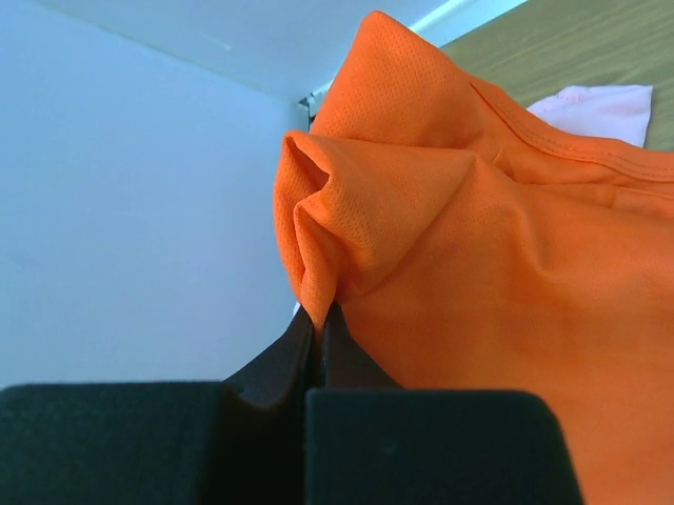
Question: I need to know: is the pink shirt seen at (600, 105) nearer the camera than the point at (428, 346) is?
a. No
b. Yes
Answer: a

Question: Report the depth value at the point at (16, 250).
a. 20.1 cm
b. 29.1 cm
Answer: b

Question: Measure how far the pink shirt seen at (600, 105) and the orange cloth seen at (495, 253) are from each other.
a. 12.0 cm
b. 24.9 cm
Answer: a

Question: Of the point at (88, 277) and the orange cloth seen at (495, 253), which one is farther from the camera?
a. the point at (88, 277)
b. the orange cloth seen at (495, 253)
Answer: a

Question: What depth would a depth sensor at the camera report for the point at (259, 19)?
a. 16.6 cm
b. 33.8 cm
c. 68.9 cm
d. 8.2 cm
Answer: b

